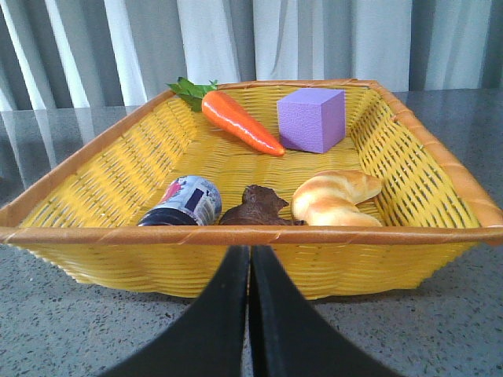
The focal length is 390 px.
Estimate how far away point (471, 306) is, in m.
0.25
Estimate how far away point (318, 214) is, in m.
0.28
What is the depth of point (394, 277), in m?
0.24
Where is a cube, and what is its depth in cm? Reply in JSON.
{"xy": [311, 113], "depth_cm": 43.6}
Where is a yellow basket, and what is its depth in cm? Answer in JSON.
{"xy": [75, 217], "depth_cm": 28.6}
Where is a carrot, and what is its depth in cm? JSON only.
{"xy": [221, 109], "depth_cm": 48.4}
